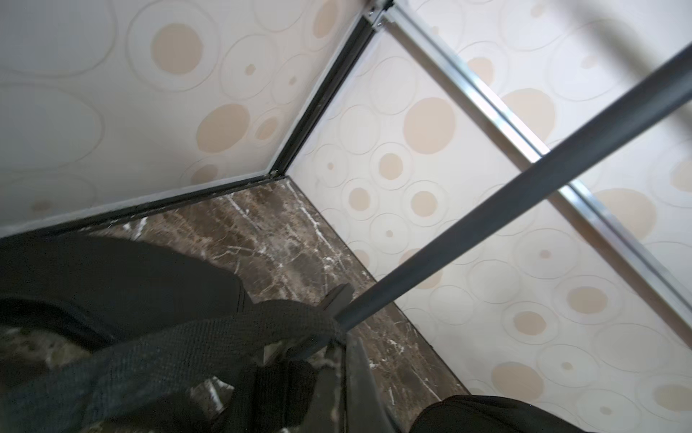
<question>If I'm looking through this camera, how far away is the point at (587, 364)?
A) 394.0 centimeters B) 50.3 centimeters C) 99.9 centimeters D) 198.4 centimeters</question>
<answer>B</answer>
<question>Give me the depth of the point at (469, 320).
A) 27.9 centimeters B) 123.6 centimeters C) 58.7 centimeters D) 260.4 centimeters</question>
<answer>C</answer>
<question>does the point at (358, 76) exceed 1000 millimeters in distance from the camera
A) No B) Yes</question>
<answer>A</answer>
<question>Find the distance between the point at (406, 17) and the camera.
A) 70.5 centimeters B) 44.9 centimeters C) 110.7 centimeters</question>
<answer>B</answer>
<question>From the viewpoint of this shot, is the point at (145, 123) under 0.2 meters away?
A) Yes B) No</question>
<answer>B</answer>
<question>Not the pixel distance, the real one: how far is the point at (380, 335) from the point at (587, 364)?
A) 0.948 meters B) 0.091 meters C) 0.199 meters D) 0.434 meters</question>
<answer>D</answer>
